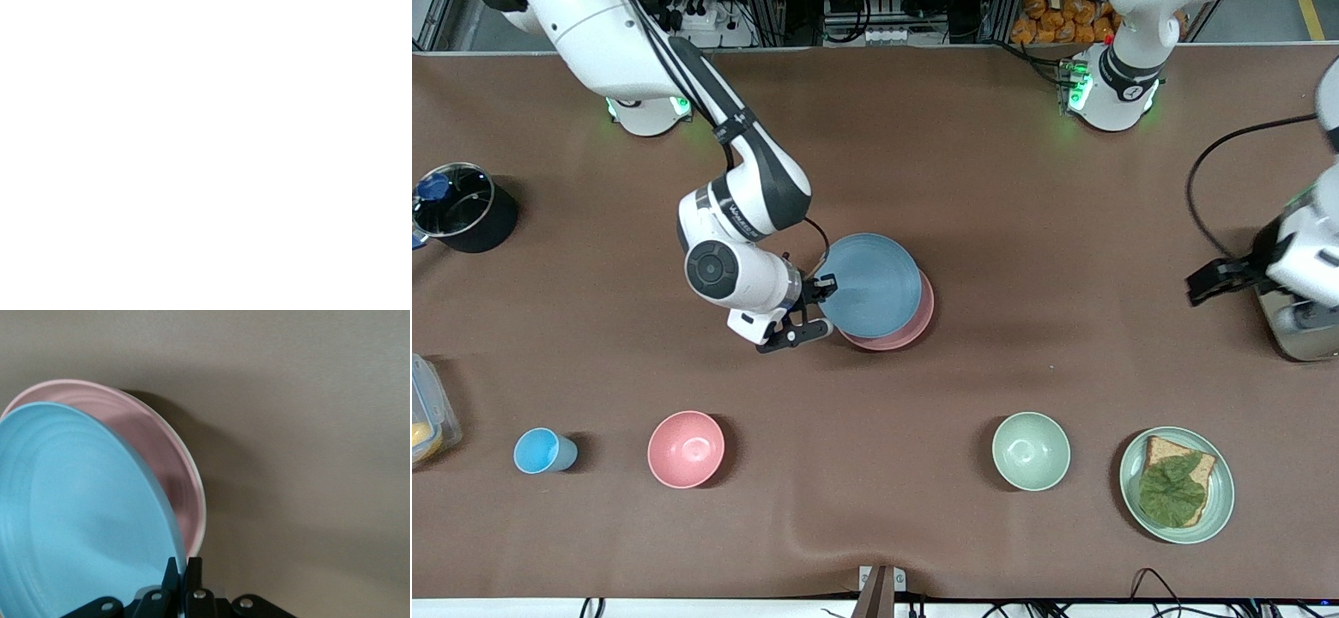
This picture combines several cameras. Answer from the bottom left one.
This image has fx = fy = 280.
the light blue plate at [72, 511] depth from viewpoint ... 7.9 in
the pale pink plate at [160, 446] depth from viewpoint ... 8.6 in
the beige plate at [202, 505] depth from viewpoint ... 8.4 in
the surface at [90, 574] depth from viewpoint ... 7.9 in
